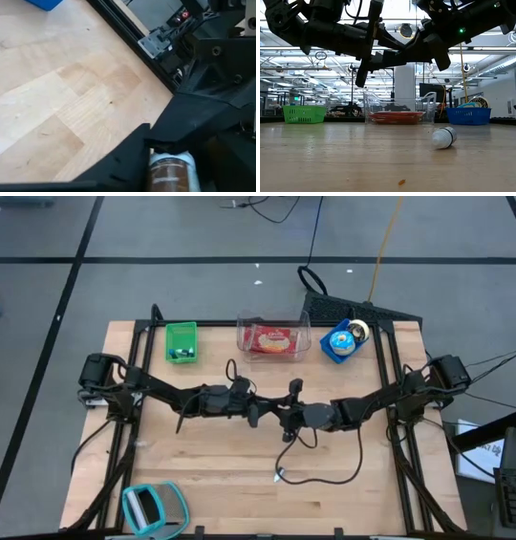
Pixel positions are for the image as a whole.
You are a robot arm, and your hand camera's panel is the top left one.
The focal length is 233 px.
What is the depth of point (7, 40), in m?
0.27
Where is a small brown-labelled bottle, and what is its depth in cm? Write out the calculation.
Pixel: (171, 178)
Opposite edges: (146, 184), (198, 184)
Size in pixels = 198 - 146 = 52 px
True size ~ 1.7 cm
Depth = focal length * true size / size in pixels = 233 * 1.7 / 52 = 7.6 cm
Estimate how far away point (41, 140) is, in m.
0.23
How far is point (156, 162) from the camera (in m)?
0.08
